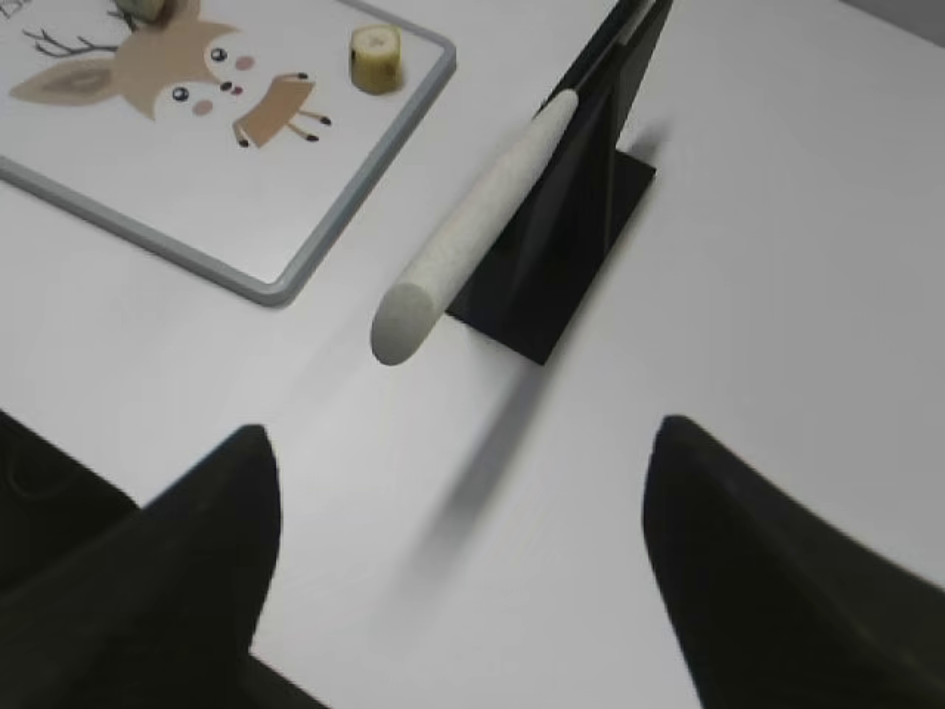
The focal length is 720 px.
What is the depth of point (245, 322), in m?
0.374
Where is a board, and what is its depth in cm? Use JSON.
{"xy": [126, 114], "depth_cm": 42.0}
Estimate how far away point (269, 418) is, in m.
0.351
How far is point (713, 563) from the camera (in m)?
0.096
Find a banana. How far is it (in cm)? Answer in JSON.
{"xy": [375, 45], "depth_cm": 43.3}
